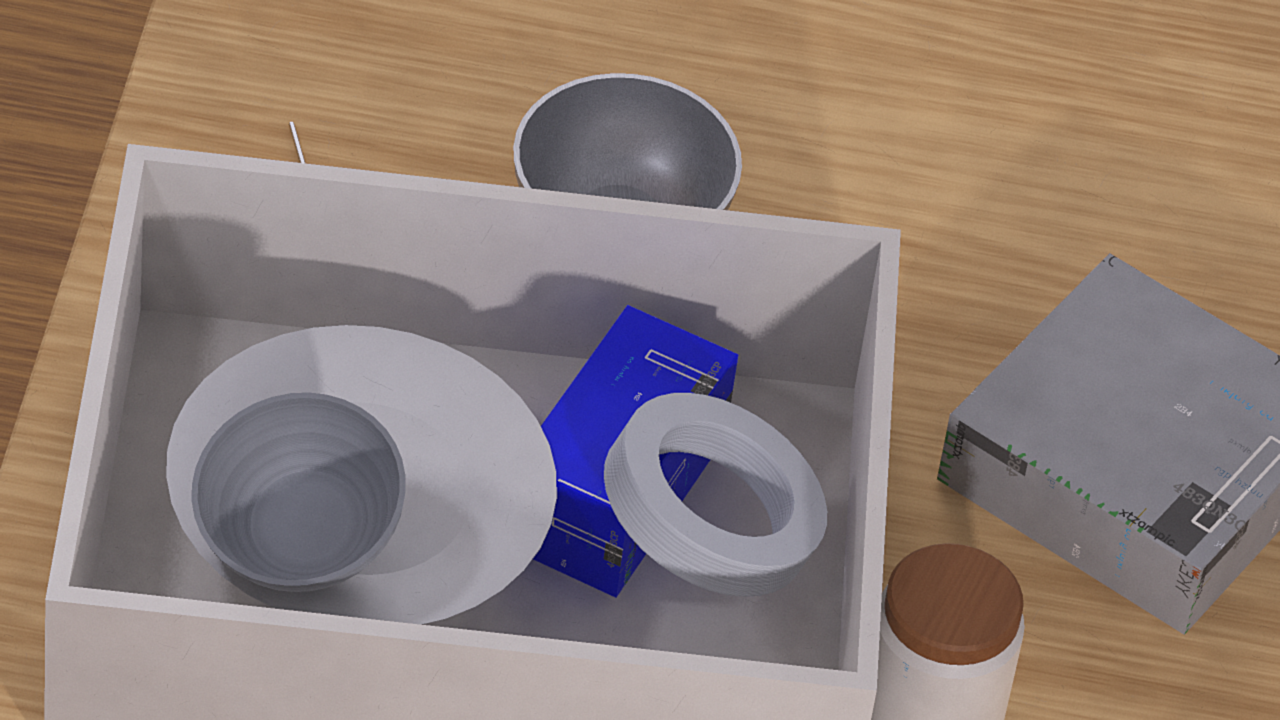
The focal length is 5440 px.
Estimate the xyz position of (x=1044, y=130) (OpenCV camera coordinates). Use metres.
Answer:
(0.225, -0.128, 3.023)

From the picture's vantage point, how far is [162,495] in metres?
2.796

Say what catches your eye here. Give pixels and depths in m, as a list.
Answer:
- bowl (299, 491): 2.697 m

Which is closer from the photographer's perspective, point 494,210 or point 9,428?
point 494,210

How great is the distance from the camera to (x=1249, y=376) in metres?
2.845

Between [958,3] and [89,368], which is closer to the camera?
[89,368]

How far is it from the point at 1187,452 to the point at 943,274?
0.206 m

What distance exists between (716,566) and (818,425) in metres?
0.207

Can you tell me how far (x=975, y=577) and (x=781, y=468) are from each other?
120mm

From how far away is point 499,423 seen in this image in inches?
108.46

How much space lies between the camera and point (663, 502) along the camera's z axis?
267.9 cm

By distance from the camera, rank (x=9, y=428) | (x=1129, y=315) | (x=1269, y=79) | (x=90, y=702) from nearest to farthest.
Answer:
(x=90, y=702), (x=1129, y=315), (x=1269, y=79), (x=9, y=428)

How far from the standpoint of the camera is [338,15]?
303.4cm

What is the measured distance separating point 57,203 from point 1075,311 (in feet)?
3.919

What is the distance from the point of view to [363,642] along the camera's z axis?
2.605 m

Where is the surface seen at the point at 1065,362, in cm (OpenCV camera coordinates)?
(22.2, 0.1, 284.0)

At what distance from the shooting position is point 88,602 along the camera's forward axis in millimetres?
2599

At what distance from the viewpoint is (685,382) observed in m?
2.785
